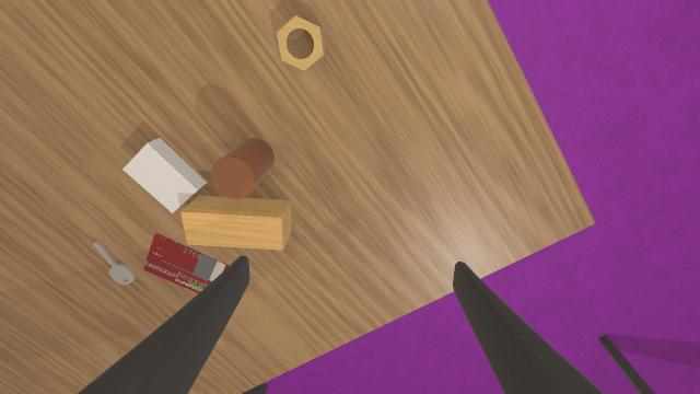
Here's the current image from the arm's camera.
What's the range from the camera to the key at (116, 269) (cm)?
35.5
Is it the nut at (287, 45) or the card at (182, 264) that's farther from the camera?
card
Find the distance between the card at (182, 264) and the nut at (287, 45). Report lengths in cm.
25.2
